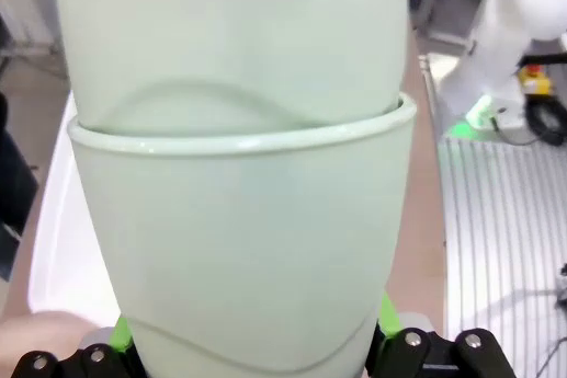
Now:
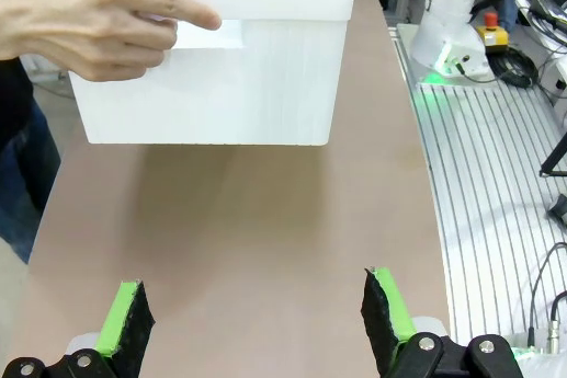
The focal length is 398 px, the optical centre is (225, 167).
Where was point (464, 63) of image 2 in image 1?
[499, 115]
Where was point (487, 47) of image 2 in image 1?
[526, 96]
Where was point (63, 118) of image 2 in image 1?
[53, 99]
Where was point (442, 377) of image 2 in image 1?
on the gripper
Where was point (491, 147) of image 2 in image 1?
[514, 221]
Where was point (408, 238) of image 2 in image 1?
hidden
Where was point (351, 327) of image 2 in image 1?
out of view
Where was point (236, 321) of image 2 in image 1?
out of view
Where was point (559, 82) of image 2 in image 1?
out of view
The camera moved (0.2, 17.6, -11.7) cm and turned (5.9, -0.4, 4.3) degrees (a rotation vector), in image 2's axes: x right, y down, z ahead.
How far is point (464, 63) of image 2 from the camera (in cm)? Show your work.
Same point in image 1: (499, 115)
Lens distortion: too large to triangulate
Depth by eye ≈ 84.6 cm
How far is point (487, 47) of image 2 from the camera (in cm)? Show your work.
Same point in image 1: (526, 96)
Lens distortion: too large to triangulate
Depth by eye ≈ 88.8 cm
